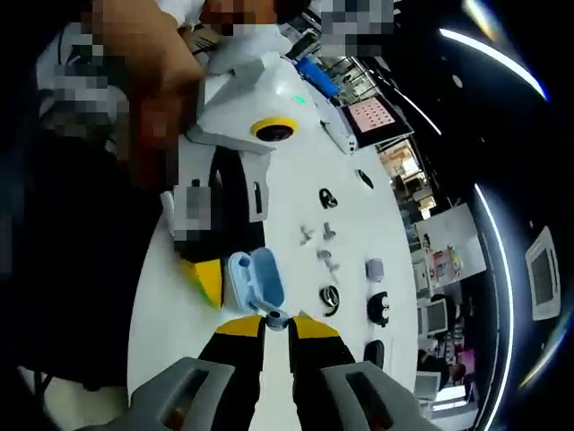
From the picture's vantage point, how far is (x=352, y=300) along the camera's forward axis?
296mm

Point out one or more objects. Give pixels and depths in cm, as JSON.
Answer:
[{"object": "open case", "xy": [256, 278], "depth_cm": 14.1}]

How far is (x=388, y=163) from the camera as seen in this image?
5.030 meters

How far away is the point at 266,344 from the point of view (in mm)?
161

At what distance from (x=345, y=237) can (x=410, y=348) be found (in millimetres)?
676

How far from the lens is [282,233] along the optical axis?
0.753 feet

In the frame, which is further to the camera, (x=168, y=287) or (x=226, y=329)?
(x=168, y=287)

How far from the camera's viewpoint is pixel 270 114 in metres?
0.088

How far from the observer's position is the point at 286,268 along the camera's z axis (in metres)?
0.215

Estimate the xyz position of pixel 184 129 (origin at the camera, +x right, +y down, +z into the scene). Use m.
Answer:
(-0.061, -0.062, 0.098)

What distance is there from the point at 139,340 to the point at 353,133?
0.802 metres

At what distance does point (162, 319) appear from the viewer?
11.0cm

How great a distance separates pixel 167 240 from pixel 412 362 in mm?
991

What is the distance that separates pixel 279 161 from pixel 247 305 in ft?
0.724

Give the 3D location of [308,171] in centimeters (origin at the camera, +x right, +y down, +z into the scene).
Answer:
(5.2, -10.1, 33.3)

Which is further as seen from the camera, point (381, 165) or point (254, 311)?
point (381, 165)

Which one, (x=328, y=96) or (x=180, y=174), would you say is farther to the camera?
(x=328, y=96)

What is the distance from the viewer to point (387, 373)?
329 millimetres
